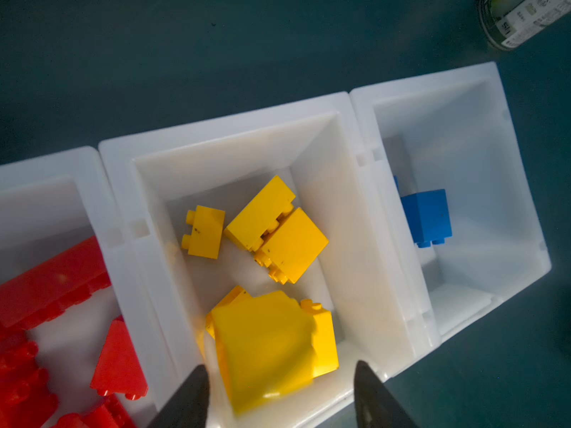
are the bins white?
yes, the bins are white.
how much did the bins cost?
can't tell from the photo.
Please determine how far apart the point at <263, 348> and the spot at <362, 253> are. [cm]
7.4
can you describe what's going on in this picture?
three white bins sit side by side on a dark teal surface, holding toy bricks sorted into red, yellow and blue. a blurry yellow brick is close to the camera near the dark gripper tips at the bottom. part of a jar or can with a label shows in the top right corner.
